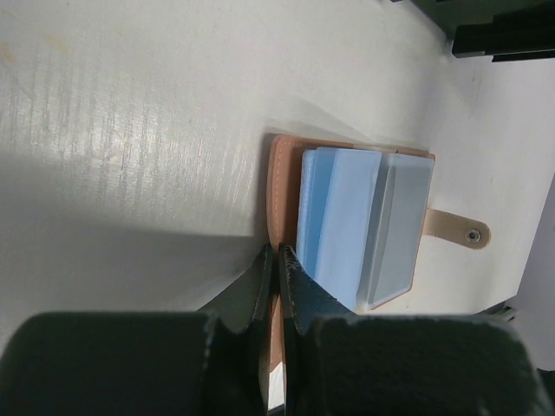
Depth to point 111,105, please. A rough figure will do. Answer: It's about 10 centimeters away.
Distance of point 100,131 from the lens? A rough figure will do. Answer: Depth: 10 centimeters.
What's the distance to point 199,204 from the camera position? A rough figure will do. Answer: Point 199,204 sits about 12 centimeters away.
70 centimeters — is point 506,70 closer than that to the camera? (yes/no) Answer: Yes
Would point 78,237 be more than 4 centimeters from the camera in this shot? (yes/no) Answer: Yes
